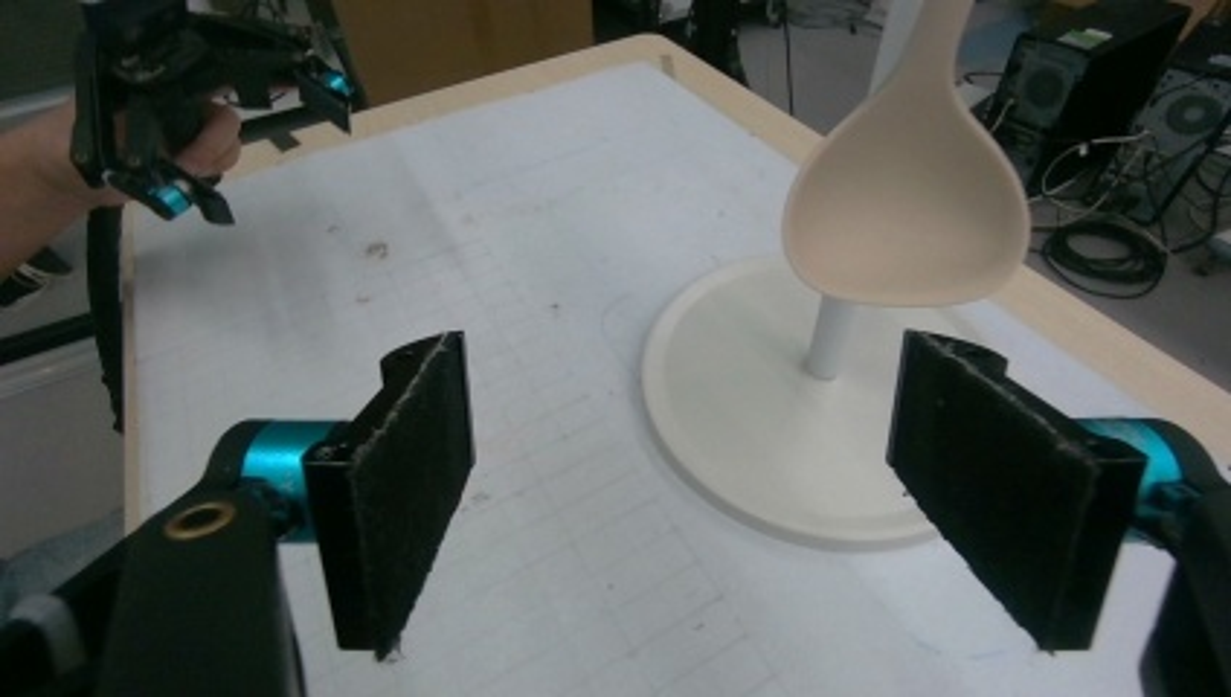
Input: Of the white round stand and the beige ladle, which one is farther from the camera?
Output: white round stand
